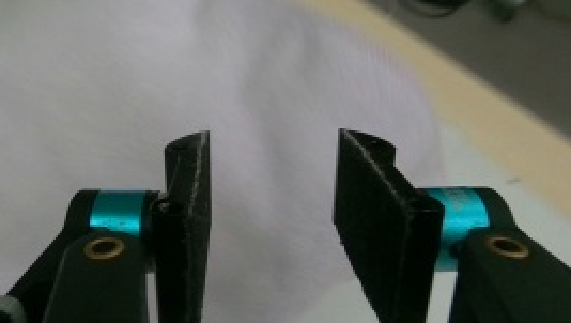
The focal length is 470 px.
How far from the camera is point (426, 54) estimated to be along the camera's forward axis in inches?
15.33

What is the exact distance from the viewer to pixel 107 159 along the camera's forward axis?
26.5 centimetres

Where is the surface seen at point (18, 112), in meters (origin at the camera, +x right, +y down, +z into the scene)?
(-0.167, -0.031, 0.271)

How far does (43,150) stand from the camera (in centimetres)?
26.0

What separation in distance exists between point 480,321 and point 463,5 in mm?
1558

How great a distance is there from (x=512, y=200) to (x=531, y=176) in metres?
0.03

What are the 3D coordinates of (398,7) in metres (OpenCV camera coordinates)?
(0.328, -0.454, 1.413)

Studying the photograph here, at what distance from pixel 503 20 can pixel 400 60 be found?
4.159 feet

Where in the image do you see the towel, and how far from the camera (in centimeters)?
[39, 90], 28.2 centimeters

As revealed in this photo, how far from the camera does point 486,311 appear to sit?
0.07 m

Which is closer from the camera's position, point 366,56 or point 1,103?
point 1,103

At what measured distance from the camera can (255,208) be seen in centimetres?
26.7

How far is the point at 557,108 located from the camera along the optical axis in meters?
1.28

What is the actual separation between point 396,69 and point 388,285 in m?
0.29

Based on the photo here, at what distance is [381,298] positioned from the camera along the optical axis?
0.287 feet

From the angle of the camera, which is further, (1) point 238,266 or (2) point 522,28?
(2) point 522,28

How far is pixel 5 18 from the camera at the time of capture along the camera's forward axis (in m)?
0.31

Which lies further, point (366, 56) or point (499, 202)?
point (366, 56)
